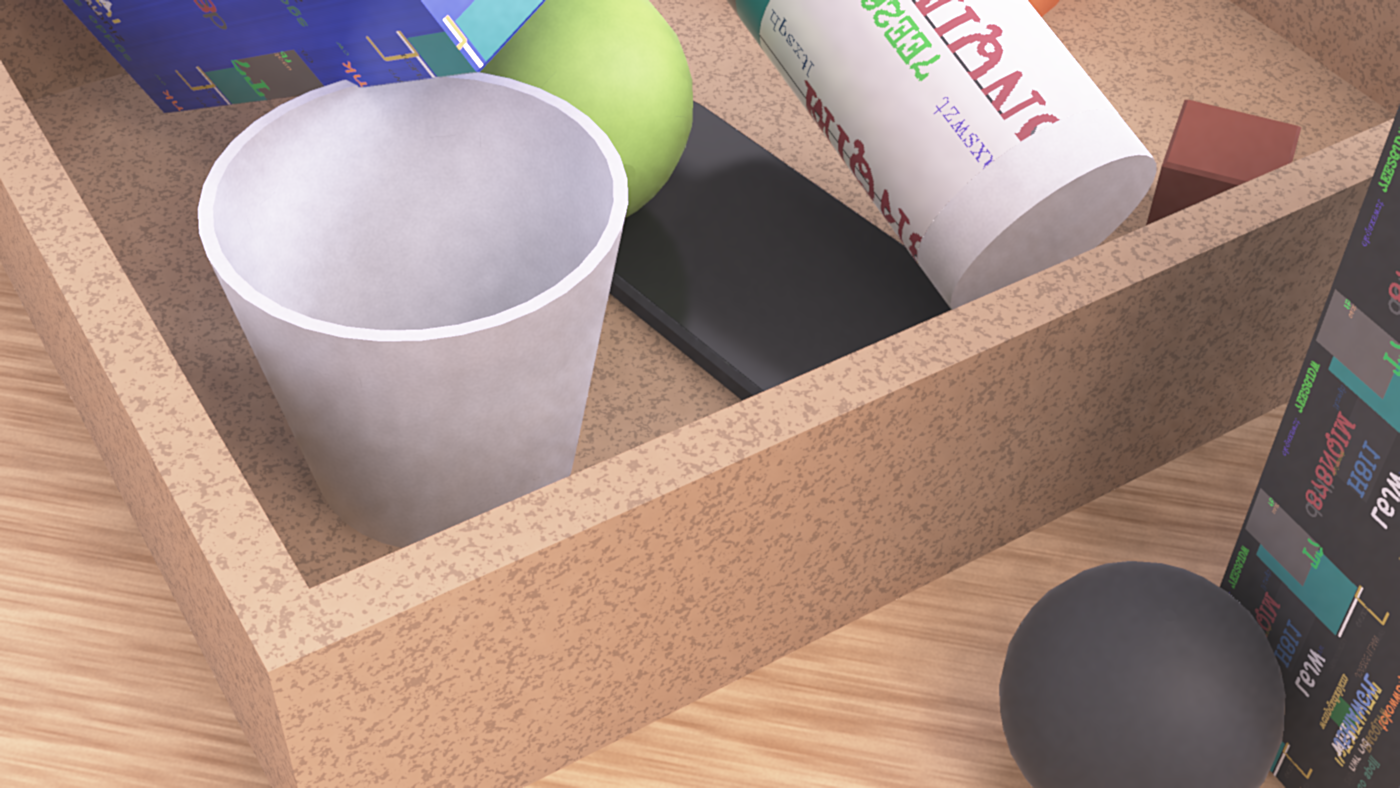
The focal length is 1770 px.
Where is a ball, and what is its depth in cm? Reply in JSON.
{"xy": [1141, 684], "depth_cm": 33.6}
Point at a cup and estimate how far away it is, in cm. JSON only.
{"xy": [422, 254], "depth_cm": 44.0}
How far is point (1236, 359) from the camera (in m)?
0.432
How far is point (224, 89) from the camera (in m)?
0.458
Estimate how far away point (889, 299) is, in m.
0.472
